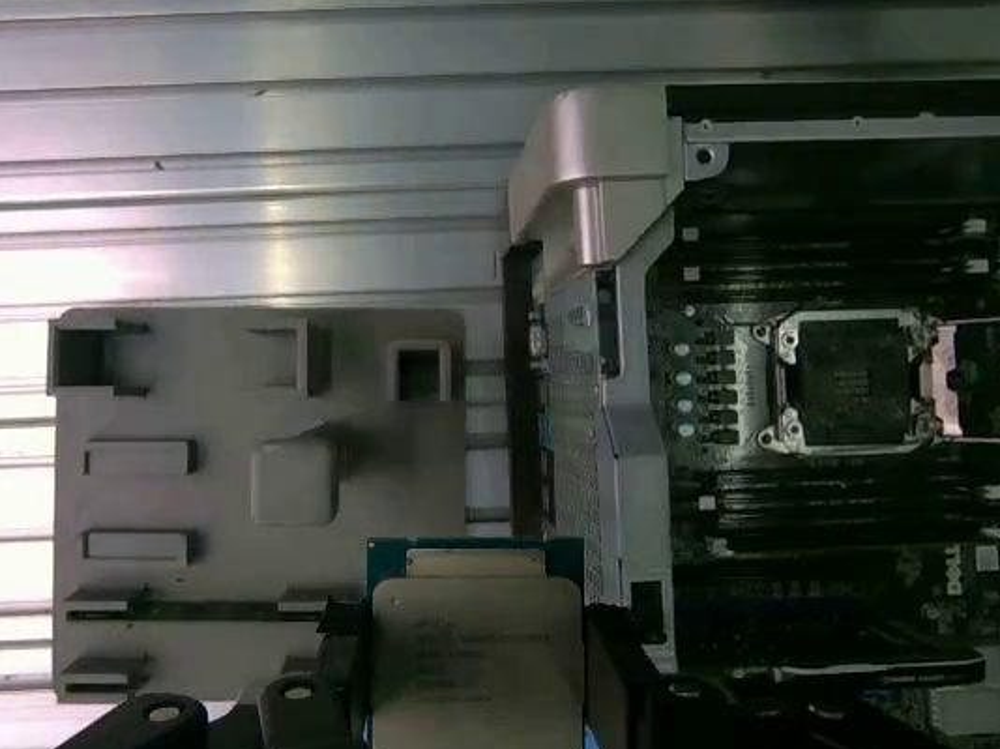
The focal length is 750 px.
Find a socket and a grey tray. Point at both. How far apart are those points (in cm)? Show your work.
Socket: pixel (856, 382), depth: about 38.5 cm
Grey tray: pixel (210, 454), depth: about 39.4 cm
Difference in the image plane: about 34.2 cm
Depth difference = 39.4 - 38.5 = 0.9 cm
Straight-line distance = sqrt(difference in the image plane^2 + depth difference^2) = sqrt(34.2^2 + 0.9^2) = 34.2 cm
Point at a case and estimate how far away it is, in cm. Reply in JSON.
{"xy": [585, 173], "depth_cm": 23.9}
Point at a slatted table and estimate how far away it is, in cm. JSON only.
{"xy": [173, 117], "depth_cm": 40.8}
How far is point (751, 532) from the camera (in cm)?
38.2
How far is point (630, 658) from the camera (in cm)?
12.9
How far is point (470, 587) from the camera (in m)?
0.151
